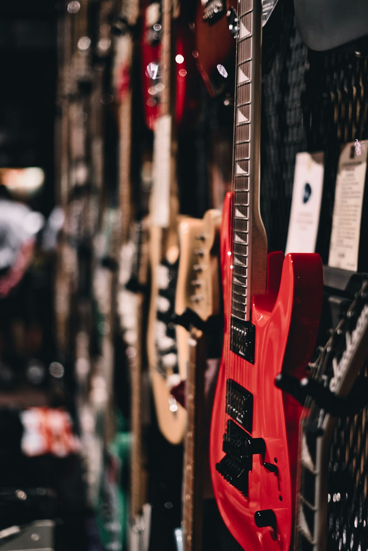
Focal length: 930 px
Tell me the distance between the camera and the paper tag with text located at (305, 203). Tell me briefly.
Its depth is about 1.227 metres.
Pixel (177, 102) is how far from the camera? Tell me briefly.
I'd estimate 1.571 metres.
Less than 2 metres from the camera: is that where the guitar body located at (270, 405) is?
yes
Camera-to-pixel (317, 119) range? Tell me briefly.
It's roughly 1.205 metres from the lens.
How far does the camera sit from pixel (244, 364)? Tell me briefly.
I'd estimate 1.147 metres.
